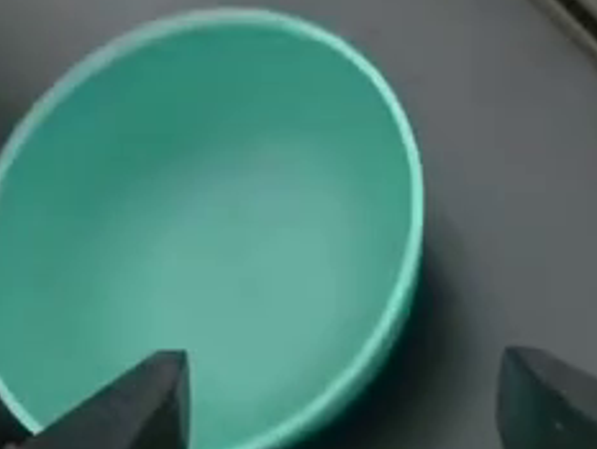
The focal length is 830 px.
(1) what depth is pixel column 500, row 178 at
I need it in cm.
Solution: 30.8
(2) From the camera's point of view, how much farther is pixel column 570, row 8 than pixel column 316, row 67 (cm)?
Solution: 5.1
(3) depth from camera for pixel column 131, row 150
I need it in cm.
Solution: 30.9
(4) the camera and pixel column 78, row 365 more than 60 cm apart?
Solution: No.
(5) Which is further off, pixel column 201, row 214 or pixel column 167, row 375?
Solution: pixel column 201, row 214
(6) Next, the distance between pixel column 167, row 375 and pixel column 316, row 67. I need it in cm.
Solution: 18.6
